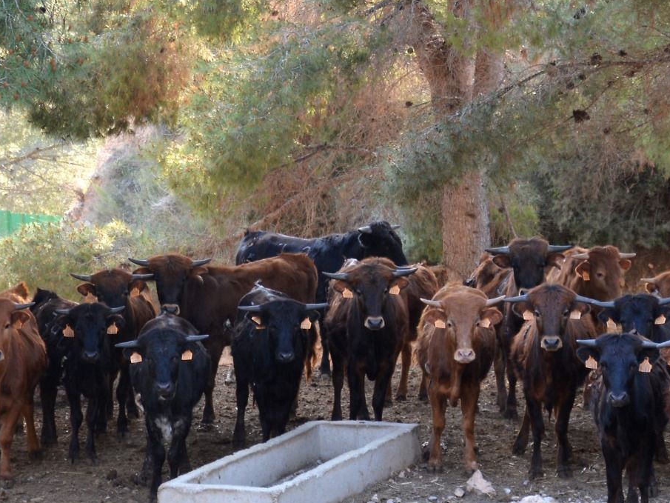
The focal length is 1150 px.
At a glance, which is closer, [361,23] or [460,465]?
[460,465]

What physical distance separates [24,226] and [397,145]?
23.1 ft

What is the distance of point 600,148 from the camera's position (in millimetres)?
17769

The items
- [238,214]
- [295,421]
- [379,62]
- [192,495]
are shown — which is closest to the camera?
[192,495]

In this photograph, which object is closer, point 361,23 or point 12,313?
point 12,313

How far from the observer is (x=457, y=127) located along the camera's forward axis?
1129cm

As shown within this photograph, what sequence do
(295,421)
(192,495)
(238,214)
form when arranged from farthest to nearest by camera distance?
1. (238,214)
2. (295,421)
3. (192,495)

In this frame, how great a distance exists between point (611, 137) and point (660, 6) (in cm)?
338

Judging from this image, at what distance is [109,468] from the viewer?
1025 cm

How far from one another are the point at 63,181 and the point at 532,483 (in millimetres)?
25122

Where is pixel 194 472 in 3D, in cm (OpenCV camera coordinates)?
(-104, 164, 855)

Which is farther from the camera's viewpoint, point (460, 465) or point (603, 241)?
point (603, 241)

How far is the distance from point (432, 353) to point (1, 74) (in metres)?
4.25

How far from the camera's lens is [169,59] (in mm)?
14959

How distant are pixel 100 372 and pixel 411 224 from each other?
769 cm

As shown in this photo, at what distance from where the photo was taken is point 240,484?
9041 millimetres

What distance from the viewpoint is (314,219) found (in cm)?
1851

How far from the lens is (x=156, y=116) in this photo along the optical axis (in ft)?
49.2

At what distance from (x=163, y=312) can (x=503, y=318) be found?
3.29 meters

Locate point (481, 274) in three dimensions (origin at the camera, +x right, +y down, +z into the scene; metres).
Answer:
(1.71, 0.27, 13.43)

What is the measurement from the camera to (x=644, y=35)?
11.4 metres

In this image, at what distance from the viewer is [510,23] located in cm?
1219

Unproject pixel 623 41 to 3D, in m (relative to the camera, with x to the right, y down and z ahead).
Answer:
(2.90, -2.11, 11.48)
